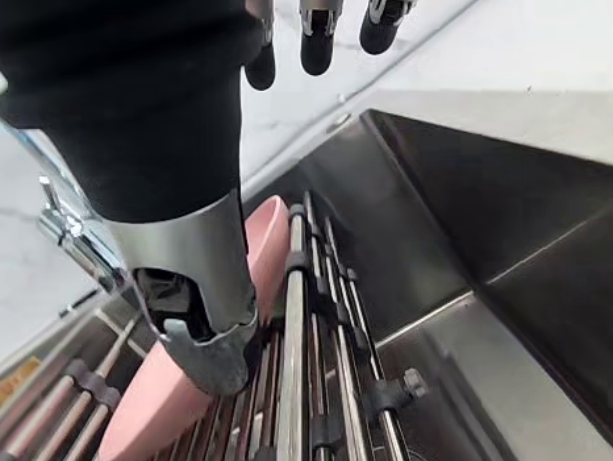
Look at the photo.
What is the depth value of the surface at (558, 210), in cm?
14.4 centimetres.
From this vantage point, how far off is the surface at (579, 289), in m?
0.161 metres.
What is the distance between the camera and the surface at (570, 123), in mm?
116 millimetres.
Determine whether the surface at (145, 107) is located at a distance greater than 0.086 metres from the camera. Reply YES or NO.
NO.
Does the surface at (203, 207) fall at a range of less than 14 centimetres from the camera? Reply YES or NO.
YES.
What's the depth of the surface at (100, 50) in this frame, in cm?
4.2 centimetres.
